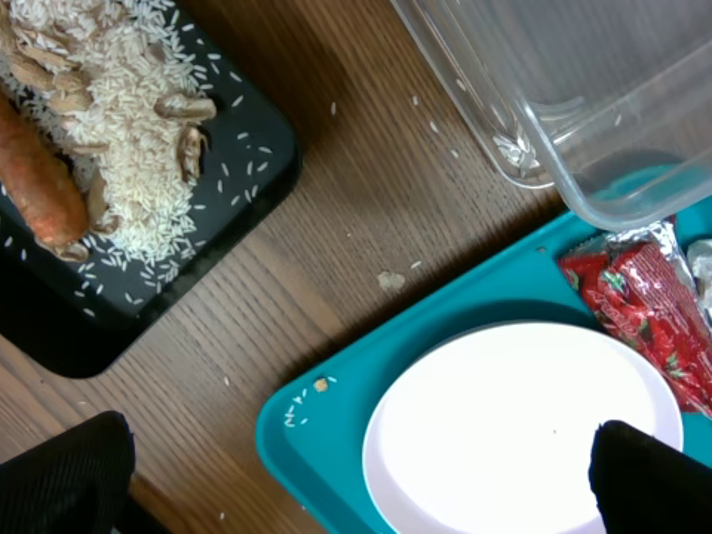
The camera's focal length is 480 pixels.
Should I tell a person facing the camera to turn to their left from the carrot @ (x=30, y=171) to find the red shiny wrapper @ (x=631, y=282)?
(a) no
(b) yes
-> (b)
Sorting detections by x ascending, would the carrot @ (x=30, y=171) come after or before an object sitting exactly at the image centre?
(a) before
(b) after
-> (a)
